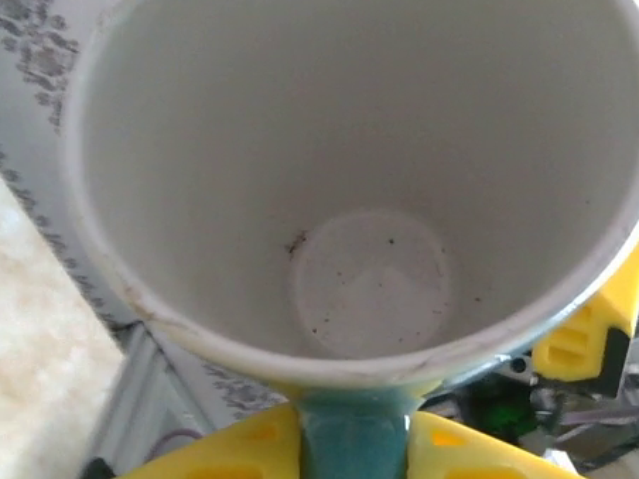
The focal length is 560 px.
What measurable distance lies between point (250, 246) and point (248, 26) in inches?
1.94

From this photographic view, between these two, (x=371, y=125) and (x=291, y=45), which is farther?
(x=371, y=125)

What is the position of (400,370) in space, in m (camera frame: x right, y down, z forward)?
(0.009, 0.014, 0.060)

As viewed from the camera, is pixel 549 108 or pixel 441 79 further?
pixel 441 79

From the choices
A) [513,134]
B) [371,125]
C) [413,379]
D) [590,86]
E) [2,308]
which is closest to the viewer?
[413,379]

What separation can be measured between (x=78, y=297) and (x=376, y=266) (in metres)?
0.53

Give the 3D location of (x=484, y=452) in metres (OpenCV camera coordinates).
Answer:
(0.022, 0.029, 0.073)

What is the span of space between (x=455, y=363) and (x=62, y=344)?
0.56 m

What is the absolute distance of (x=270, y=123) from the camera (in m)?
0.12

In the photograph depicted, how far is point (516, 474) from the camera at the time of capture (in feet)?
0.22

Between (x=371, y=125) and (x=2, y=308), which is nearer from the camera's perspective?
(x=371, y=125)

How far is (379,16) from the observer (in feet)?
0.35

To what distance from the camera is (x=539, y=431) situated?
31.3 cm

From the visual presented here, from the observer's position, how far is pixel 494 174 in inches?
4.66

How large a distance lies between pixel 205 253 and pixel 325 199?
0.05 metres

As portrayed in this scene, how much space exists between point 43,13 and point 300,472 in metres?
0.62

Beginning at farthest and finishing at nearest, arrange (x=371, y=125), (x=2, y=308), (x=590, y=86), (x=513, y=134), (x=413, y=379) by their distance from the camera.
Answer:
(x=2, y=308) > (x=371, y=125) > (x=513, y=134) > (x=590, y=86) > (x=413, y=379)

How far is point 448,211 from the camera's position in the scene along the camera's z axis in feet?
0.46

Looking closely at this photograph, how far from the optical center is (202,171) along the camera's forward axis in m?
0.11

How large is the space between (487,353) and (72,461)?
21.00 inches

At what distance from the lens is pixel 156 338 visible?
28.76 inches

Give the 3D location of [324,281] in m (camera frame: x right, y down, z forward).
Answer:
(0.002, 0.011, 0.152)

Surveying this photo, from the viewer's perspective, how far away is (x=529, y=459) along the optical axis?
72mm
